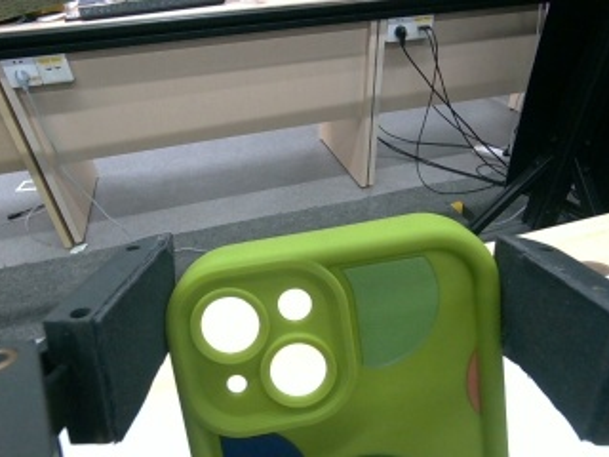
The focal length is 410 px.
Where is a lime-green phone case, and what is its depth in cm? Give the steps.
Location: (333, 322)
Opposite edges: (168, 335), (499, 335)
Span in pixels = 499 - 168 = 331 px
Real span ~ 7.3 cm
Distance = focal length * real span / span in pixels = 410 * 7.3 / 331 = 9.0 cm
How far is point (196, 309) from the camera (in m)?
0.09
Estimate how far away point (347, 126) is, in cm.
179.7
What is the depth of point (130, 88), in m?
1.31
